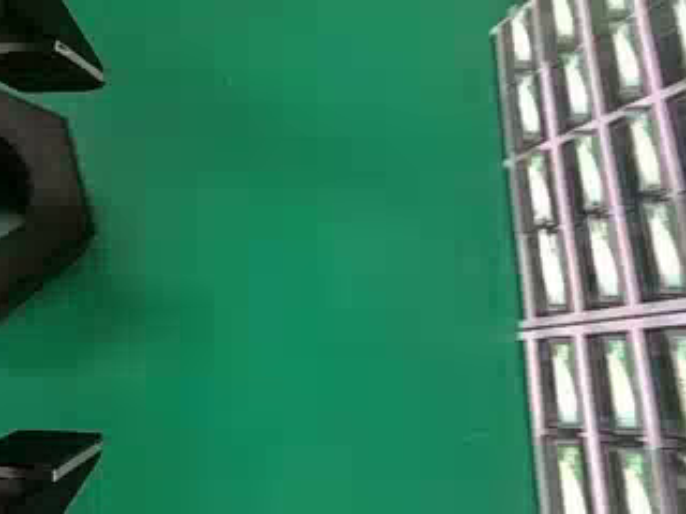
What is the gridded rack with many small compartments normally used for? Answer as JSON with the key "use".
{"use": "holding and organizing small items"}
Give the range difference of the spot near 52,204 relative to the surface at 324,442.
-9.7 cm.
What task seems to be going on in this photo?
Robotic handling of small parts
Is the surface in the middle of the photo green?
Yes, it is green.
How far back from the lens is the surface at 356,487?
28.3 cm.
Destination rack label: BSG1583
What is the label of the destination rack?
The destination rack's label is BSG1583.
